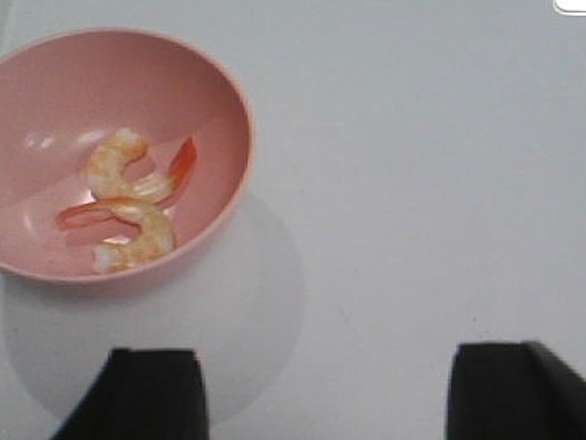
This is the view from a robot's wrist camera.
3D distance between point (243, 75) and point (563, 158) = 17.9 centimeters
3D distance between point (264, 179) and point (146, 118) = 6.6 centimeters
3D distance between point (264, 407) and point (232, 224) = 9.2 centimeters
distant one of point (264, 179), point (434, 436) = point (264, 179)
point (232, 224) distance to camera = 38.0 centimeters
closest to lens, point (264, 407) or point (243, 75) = point (264, 407)
